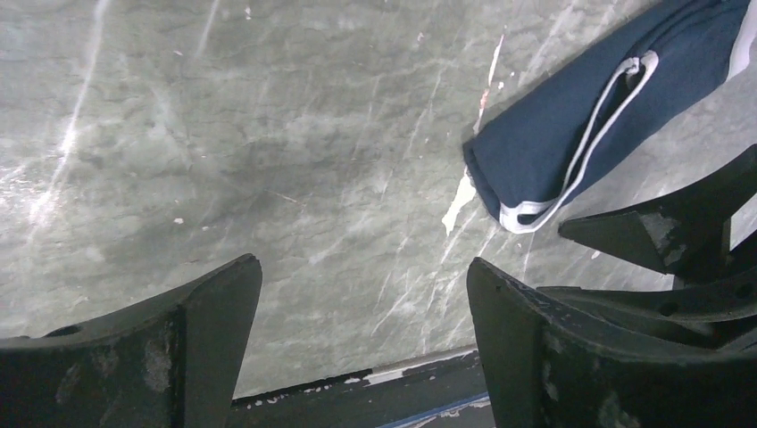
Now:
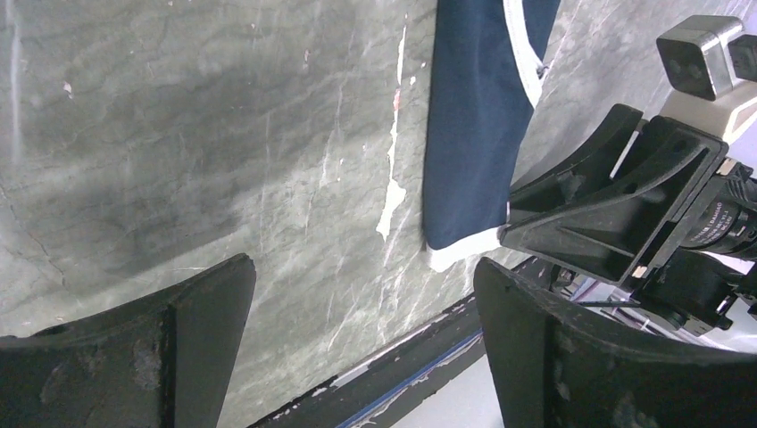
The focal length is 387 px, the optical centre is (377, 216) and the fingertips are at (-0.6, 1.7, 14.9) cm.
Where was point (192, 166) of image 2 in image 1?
[310, 101]
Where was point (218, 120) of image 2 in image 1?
[340, 69]
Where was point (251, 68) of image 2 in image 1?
[376, 34]
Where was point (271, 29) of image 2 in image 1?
[398, 7]
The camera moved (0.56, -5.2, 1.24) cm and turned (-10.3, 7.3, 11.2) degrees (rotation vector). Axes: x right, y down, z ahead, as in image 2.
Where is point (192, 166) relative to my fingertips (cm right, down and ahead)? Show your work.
Same point in image 1: (310, 101)
Lens distortion: small
With the camera's turn undone = (310, 101) rotated by (10.3, -7.3, -11.2) degrees = (220, 37)
Disparity in y = 37 - 166 = -129 px
Pixels from centre = 37 - 216 = -179 px
Depth = (focal length × move down - pixels from centre × move ahead) / disparity = (387 × (-5.2) - (-179) × 1.24) / (-129) = (-2012.4 - (-221.96)) / (-129) = -1790.44 / (-129) = 13.9 cm
Right of the camera = (x - centre x) × depth / focal length = (192 - 377) × 13.9 / 387 = -6.6 cm
Down from the camera = (y - centre y) × depth / focal length = (166 - 216) × 13.9 / 387 = -1.8 cm
Offset = (right, down, depth) - fingertips = (-6.6, -1.8, 13.9) - (-0.6, 1.7, 14.9) = (-6.0, -3.5, -1.0) cm
Between the fingers? no
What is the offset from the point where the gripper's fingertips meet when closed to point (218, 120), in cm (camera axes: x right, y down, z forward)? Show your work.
Same point in image 1: (340, 69)
Lens distortion: small
With the camera's turn undone = (340, 69) rotated by (10.3, -7.3, -11.2) degrees = (245, -6)
Disparity in y = -6 - 120 = -126 px
Pixels from centre = -6 - 216 = -222 px
Depth = (focal length × move down - pixels from centre × move ahead) / disparity = (387 × (-5.2) - (-222) × 1.24) / (-126) = (-2012.4 - (-275.28)) / (-126) = -1737.12 / (-126) = 13.8 cm
Right of the camera = (x - centre x) × depth / focal length = (218 - 377) × 13.8 / 387 = -5.7 cm
Down from the camera = (y - centre y) × depth / focal length = (120 - 216) × 13.8 / 387 = -3.4 cm
Offset = (right, down, depth) - fingertips = (-5.7, -3.4, 13.8) - (-0.6, 1.7, 14.9) = (-5.1, -5.1, -1.1) cm
Between the fingers? no
